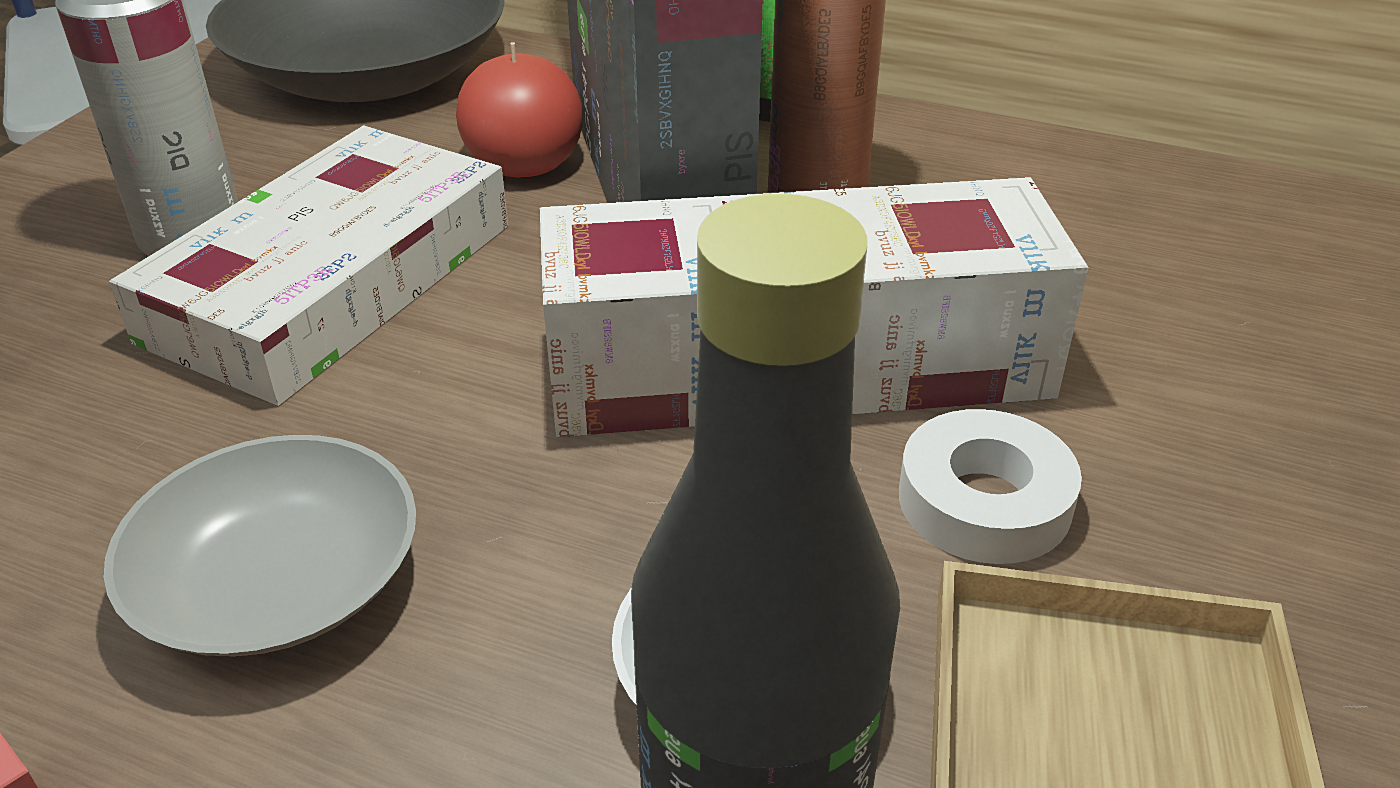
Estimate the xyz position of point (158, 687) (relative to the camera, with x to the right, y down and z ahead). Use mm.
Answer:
(-186, 101, 428)

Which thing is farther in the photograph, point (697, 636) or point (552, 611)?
point (552, 611)

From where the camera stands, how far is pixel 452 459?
0.517m

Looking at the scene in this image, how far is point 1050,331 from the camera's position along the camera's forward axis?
20.54 inches

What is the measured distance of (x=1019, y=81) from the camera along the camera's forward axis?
2.721 feet

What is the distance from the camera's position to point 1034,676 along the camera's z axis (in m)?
0.428

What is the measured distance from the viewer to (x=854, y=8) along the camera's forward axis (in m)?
0.578

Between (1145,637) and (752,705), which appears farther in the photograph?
(1145,637)

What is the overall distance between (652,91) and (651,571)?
0.311 meters

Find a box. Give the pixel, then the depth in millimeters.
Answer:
(311, 261), 566 millimeters

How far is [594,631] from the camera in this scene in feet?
1.466

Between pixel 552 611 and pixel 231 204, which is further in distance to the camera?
pixel 231 204

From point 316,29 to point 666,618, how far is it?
0.682 metres

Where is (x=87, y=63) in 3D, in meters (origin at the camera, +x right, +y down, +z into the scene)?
(-0.275, -0.149, 0.562)

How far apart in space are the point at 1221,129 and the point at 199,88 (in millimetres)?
606

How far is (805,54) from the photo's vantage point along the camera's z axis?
0.595 m

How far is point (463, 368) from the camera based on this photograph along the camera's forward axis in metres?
0.564

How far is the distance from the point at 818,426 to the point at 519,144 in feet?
1.525
